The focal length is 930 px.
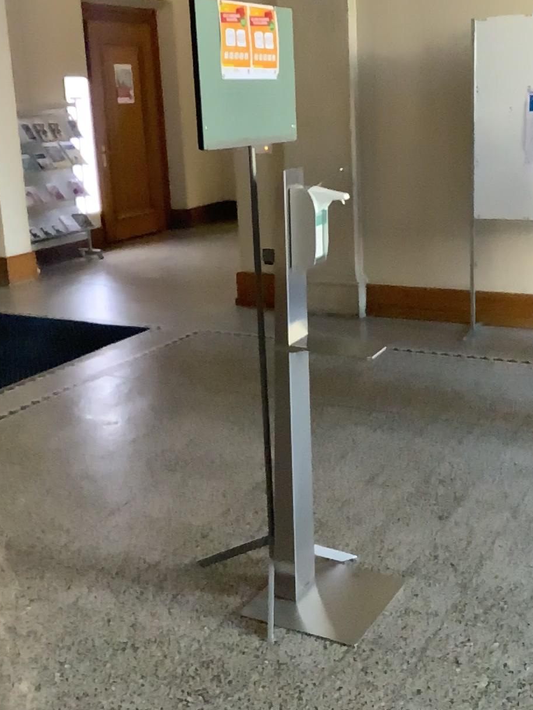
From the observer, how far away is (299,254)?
2.62 m

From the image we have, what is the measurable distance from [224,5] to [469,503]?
2013mm

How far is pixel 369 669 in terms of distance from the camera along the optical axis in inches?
102

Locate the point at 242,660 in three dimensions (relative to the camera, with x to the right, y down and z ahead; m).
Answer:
(-0.07, 0.85, 2.67)

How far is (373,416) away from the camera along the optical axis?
14.6 ft

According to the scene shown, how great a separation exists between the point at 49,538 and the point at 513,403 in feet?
7.60

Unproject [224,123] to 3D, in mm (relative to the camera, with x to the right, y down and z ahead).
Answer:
(-122, -675, 2684)

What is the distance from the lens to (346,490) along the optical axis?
3.68 meters

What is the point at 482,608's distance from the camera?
2850 mm

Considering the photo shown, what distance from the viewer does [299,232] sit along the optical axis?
103 inches

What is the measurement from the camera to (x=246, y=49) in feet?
8.63

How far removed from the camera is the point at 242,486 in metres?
3.82

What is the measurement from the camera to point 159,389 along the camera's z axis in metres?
5.02

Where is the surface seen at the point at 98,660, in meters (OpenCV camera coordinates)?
(-0.47, 0.85, 2.71)
